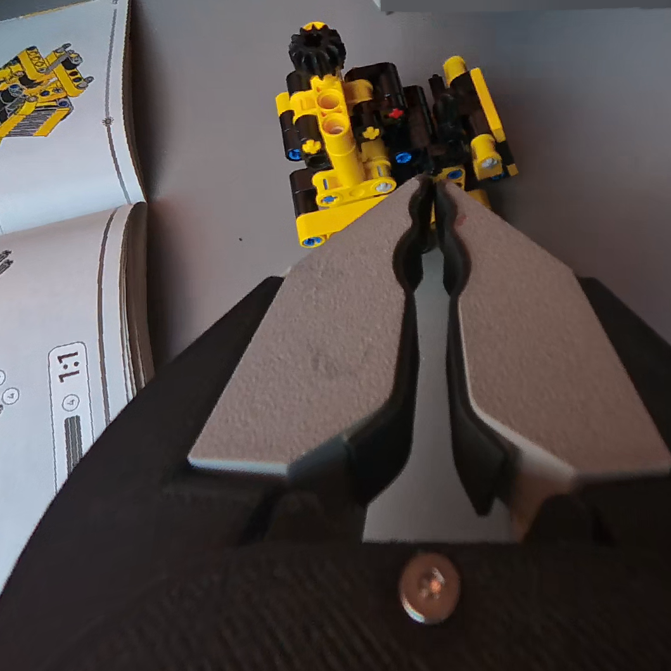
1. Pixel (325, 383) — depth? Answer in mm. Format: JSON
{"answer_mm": 80}
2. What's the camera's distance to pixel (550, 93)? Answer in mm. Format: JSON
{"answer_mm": 177}
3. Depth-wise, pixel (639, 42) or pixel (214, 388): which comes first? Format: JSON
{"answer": "pixel (214, 388)"}
